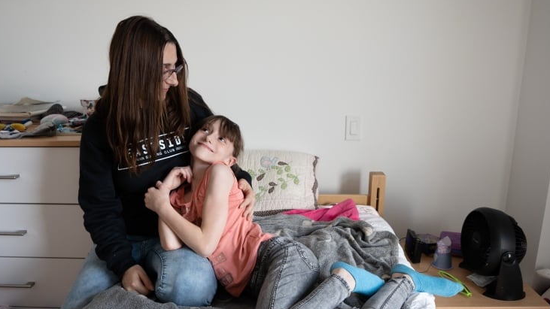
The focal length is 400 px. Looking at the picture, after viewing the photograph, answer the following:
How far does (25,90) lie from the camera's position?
6.25 feet

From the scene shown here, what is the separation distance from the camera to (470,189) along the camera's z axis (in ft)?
6.36

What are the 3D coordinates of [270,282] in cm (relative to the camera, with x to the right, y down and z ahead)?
(-1, 31, 97)

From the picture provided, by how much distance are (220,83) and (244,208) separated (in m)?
0.84

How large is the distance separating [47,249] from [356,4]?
5.50 ft

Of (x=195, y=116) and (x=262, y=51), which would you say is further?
(x=262, y=51)

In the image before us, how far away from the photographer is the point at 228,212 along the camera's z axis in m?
1.15

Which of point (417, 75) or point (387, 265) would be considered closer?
point (387, 265)

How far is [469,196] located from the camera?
194 cm

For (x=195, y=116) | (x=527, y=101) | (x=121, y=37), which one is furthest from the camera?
(x=527, y=101)

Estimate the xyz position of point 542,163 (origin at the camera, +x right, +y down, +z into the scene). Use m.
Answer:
(1.11, 0.04, 1.66)

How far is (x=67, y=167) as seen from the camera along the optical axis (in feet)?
5.09

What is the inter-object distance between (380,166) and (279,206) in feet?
1.90

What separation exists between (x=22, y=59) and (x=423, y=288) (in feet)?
6.45

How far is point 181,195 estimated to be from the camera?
121 centimetres

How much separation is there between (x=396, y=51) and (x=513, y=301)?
3.62ft

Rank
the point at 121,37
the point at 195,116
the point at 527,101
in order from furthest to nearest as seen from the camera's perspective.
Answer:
the point at 527,101 → the point at 195,116 → the point at 121,37

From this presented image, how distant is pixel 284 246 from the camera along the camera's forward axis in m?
1.08

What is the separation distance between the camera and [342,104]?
1.87m

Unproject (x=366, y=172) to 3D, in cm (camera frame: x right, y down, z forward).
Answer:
(44, 9, 194)

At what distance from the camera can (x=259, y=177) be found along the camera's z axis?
1740 millimetres

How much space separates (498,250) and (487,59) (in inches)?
36.0
